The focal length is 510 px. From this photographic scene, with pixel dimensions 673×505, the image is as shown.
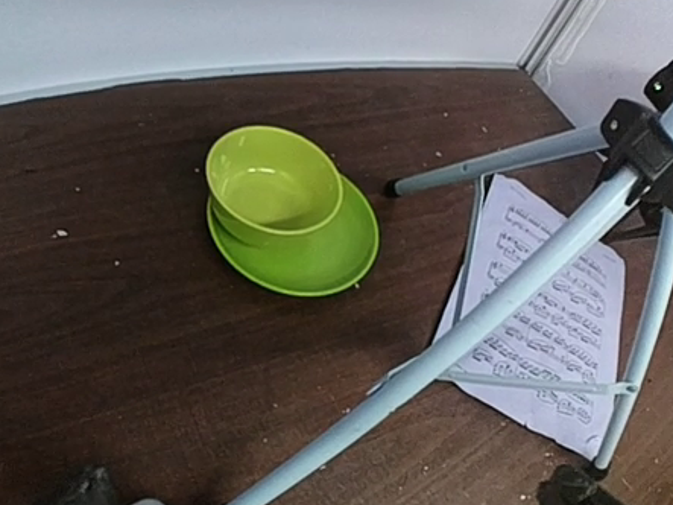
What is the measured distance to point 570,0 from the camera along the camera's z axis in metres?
0.73

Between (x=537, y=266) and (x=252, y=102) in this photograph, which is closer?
(x=537, y=266)

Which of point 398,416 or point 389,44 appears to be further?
point 389,44

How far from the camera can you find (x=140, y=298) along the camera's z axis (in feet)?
1.21

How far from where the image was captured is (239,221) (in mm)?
372

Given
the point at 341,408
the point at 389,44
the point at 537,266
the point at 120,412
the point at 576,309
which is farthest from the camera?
the point at 389,44

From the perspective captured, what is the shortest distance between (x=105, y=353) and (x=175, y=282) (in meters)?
0.08

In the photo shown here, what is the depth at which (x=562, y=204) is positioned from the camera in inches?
24.03

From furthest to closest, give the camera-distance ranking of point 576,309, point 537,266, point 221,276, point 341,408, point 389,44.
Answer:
point 389,44 > point 576,309 > point 221,276 > point 341,408 > point 537,266

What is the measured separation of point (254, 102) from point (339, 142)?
0.336 ft

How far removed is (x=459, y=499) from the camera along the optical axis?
354 mm

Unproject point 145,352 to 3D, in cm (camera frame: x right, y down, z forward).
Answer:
(-13.7, 7.2, 34.6)

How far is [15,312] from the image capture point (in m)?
0.33

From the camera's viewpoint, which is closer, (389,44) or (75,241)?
(75,241)

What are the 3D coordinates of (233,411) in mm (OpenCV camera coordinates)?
(-72, 112, 343)

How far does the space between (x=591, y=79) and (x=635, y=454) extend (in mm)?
616

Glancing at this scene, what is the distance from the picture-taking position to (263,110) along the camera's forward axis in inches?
20.93

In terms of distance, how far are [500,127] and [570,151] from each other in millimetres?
436

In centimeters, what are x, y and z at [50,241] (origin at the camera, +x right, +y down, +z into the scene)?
(-22.9, -0.8, 36.7)

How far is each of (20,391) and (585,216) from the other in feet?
1.16

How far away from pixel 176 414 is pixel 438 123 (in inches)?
18.24

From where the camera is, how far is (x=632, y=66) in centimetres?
69.4

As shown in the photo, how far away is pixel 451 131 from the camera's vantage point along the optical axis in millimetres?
619
